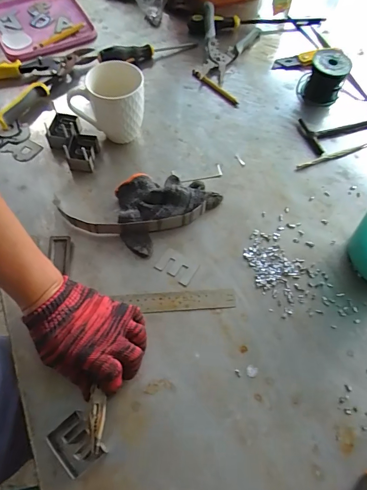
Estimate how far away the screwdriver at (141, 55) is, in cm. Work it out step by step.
Edge pixels: (98, 52), (196, 46)
Actual span across the line of sight ≈ 19.2 cm
Span in pixels = √((196 − 98)² + (52 − 46)²) = 98 px
Focal length ≈ 350 px
Distance from the camera = focal length × actual span / span in pixels = 350 × 19.2 / 98 = 68.6 cm
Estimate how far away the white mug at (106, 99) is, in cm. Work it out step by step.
Edge pixels: (114, 60), (114, 143)
Actual span across the line of sight ≈ 13.1 cm
Span in pixels = 143 − 60 = 83 px
Distance from the camera = focal length × actual span / span in pixels = 350 × 13.1 / 83 = 55.2 cm
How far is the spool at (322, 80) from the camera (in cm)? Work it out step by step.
Edge pixels: (337, 49), (316, 105)
Actual span across the line of sight ≈ 11.1 cm
Span in pixels = √((337 − 316)² + (105 − 49)²) = 60 px
Distance from the camera = focal length × actual span / span in pixels = 350 × 11.1 / 60 = 64.8 cm
